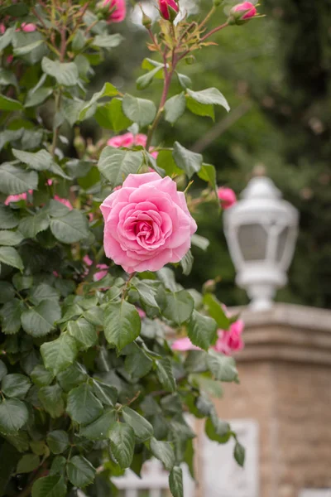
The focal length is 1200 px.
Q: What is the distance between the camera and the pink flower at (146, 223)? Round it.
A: 1.19 meters.
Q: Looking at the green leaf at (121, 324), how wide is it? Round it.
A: 0.04 meters.
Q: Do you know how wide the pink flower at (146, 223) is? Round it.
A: 0.09 meters.
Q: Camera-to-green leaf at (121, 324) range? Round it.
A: 1.20 meters.
